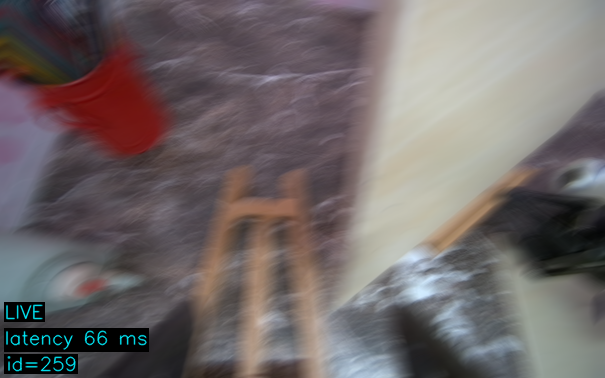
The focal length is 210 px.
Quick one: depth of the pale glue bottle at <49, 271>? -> 17.0 cm
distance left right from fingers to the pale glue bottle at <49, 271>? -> 19.8 cm to the left
